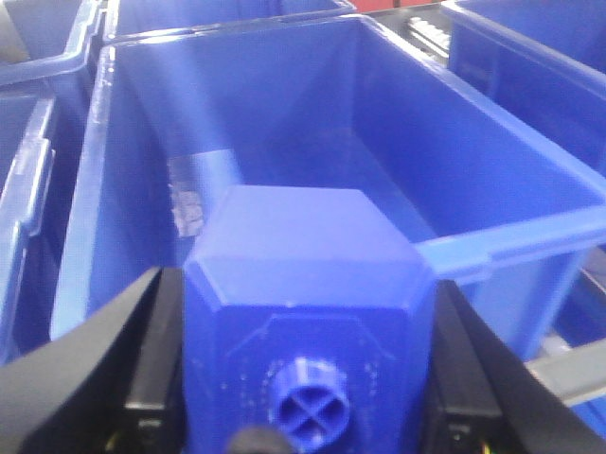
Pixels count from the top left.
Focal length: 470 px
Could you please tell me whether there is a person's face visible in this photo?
No, there is no face visible in this photo.
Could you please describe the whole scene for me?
A glossy blue piece with angled sides and a round, cross-marked feature near its bottom fills the lower middle of the view, flanked by dark gripper-like parts. Behind it is an open blue bin that looks mostly empty, with a pale patch and light reflections inside. Parts of other blue bins can be seen on either side.
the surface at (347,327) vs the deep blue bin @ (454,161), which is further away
deep blue bin @ (454,161)
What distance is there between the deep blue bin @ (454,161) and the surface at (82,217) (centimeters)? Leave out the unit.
34.0
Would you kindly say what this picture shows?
The picture shows a shiny blue object with black parts on either side of it in the foreground, in front of an open blue bin.
